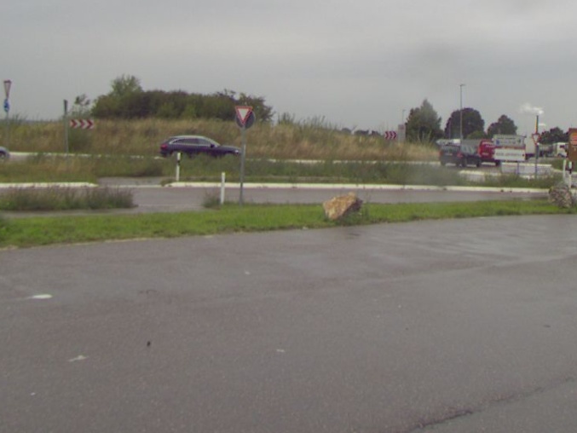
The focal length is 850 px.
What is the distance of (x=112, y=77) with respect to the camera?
7460cm

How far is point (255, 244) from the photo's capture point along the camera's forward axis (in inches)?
423

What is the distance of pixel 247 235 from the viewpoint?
1130cm

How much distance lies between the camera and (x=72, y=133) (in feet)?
166

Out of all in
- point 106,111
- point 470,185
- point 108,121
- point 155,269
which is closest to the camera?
point 155,269

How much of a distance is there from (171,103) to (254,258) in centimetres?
5752

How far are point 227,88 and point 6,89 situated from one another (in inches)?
1408

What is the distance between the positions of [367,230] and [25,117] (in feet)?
174

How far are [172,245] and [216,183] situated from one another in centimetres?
2379

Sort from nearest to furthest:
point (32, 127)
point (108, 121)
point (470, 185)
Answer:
point (470, 185), point (32, 127), point (108, 121)

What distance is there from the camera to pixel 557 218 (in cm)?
1506

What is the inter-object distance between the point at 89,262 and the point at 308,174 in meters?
27.2

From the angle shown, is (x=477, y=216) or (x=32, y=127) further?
(x=32, y=127)

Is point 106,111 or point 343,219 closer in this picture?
point 343,219

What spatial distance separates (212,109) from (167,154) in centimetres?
2700

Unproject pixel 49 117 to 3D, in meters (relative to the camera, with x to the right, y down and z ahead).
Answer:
(-17.06, -6.75, 59.16)

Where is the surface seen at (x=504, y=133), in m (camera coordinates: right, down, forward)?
(11.93, -4.46, 46.93)

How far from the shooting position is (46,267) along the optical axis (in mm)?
8592

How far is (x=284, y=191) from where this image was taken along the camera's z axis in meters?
32.5

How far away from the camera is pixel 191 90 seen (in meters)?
69.9

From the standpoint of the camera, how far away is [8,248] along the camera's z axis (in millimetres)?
9614

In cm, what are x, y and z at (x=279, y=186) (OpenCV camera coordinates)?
(-43, -118, 3409)

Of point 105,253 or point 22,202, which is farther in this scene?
point 22,202
